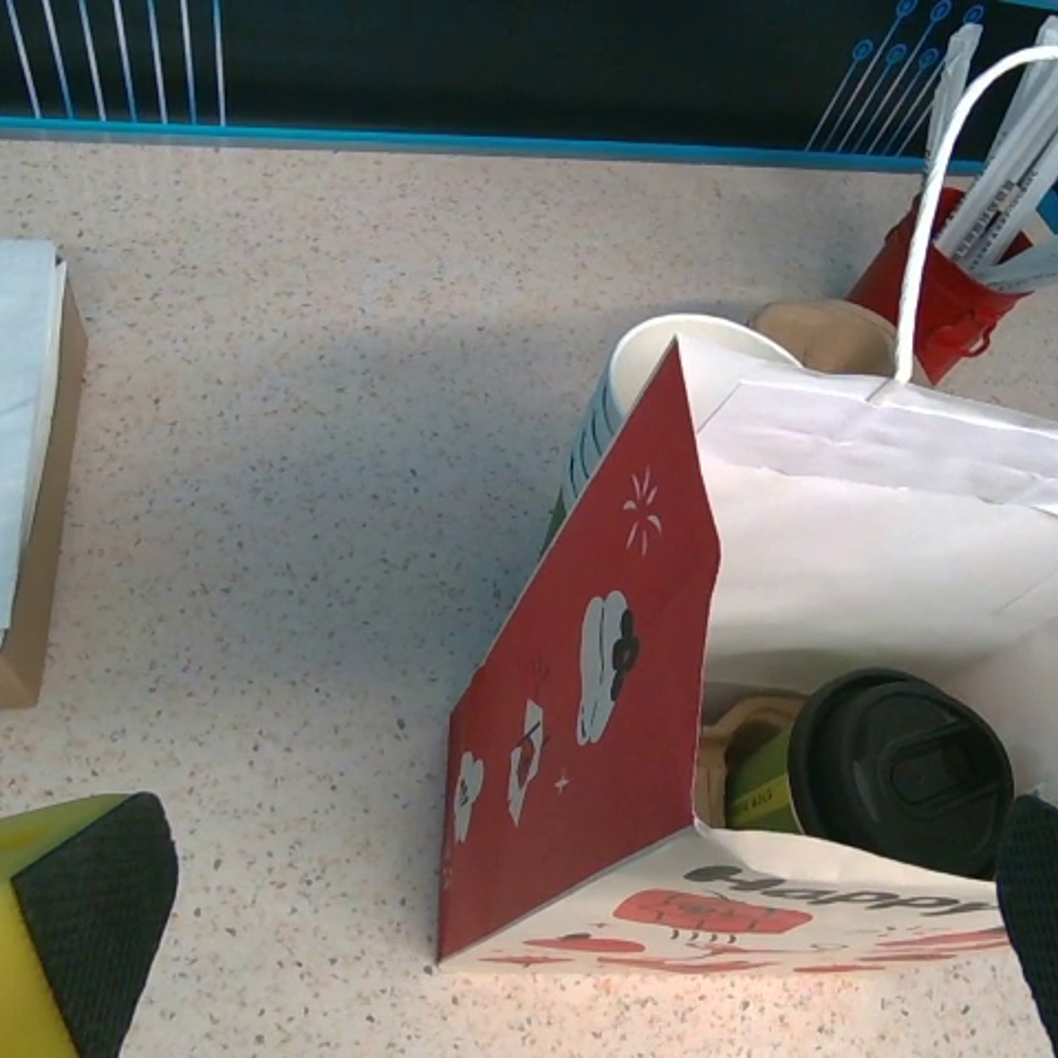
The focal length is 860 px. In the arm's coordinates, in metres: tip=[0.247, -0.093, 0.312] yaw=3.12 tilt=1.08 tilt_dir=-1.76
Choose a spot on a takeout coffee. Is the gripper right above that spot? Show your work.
Takeout coffee: pixel (900, 772)
Going straight down, the gripper lands at: (351, 1016)
Offset right in the image ≈ 0.173 m
Offset up in the image ≈ 0.075 m
Image right, in the arm's axes = (cos(yaw), sin(yaw)) = (cos(3.12), sin(3.12)) = (-1.000, 0.022)
Image up, in the arm's axes = (-sin(yaw), cos(yaw)) = (-0.022, -1.000)
Move = offset right · image right + offset up · image up = 0.173 · (-1.000, 0.022) + 0.075 · (-0.022, -1.000) = (-0.175, -0.071) m
Goal = tip + move = (0.247, -0.093) + (-0.175, -0.071) = (0.072, -0.164) m
Distance to move = √((-0.175)² + (-0.071)²) = 0.189 m
Lined up (within 0.02 m)? 0.189 ≥ 0.02, so no
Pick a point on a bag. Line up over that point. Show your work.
Bag: pixel (596, 662)
Going straight down, the gripper lands at: (351, 1016)
Offset right in the image ≈ 0.033 m
Offset up in the image ≈ 0.066 m
Image right, in the arm's axes = (cos(yaw), sin(yaw)) = (cos(3.12), sin(3.12)) = (-1.000, 0.022)
Image up, in the arm's axes = (-sin(yaw), cos(yaw)) = (-0.022, -1.000)
Move = offset right · image right + offset up · image up = 0.033 · (-1.000, 0.022) + 0.066 · (-0.022, -1.000) = (-0.034, -0.065) m
Goal = tip + move = (0.247, -0.093) + (-0.034, -0.065) = (0.213, -0.158) m
Distance to move = √((-0.034)² + (-0.065)²) = 0.073 m
Lined up before the move (within 0.02 m)? 0.073 ≥ 0.02, so no
